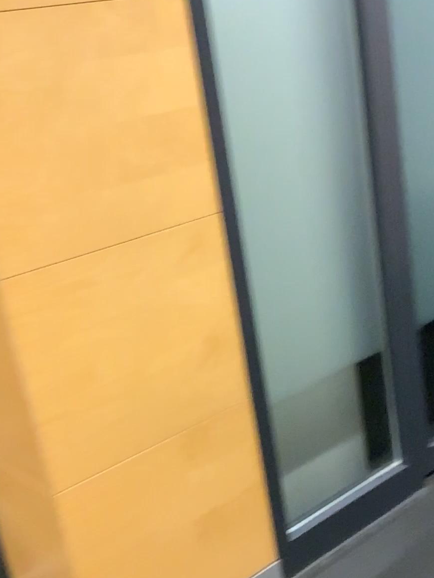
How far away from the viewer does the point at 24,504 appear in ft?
6.16

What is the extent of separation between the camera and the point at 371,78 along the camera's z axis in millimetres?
2257

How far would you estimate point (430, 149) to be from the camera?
2.55 metres

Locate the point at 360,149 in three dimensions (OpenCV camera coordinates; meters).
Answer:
(0.41, -0.40, 2.31)

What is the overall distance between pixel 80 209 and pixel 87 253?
98 millimetres

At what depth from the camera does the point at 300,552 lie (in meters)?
2.30

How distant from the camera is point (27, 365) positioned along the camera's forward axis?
1671mm

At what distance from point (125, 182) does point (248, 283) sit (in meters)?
0.54

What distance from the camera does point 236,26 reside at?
6.92 ft

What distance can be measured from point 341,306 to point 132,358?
2.71 ft

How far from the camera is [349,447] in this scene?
267 centimetres

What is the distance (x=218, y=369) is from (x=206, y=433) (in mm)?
164

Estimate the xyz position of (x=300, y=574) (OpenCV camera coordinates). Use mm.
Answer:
(240, 822, 2274)

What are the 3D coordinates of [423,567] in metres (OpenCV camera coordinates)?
(0.58, 0.78, 2.21)

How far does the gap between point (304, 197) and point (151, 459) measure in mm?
859

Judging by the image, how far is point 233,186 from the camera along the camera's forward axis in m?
2.11

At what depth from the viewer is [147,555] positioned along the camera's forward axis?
1935 mm

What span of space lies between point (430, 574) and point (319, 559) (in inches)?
12.8
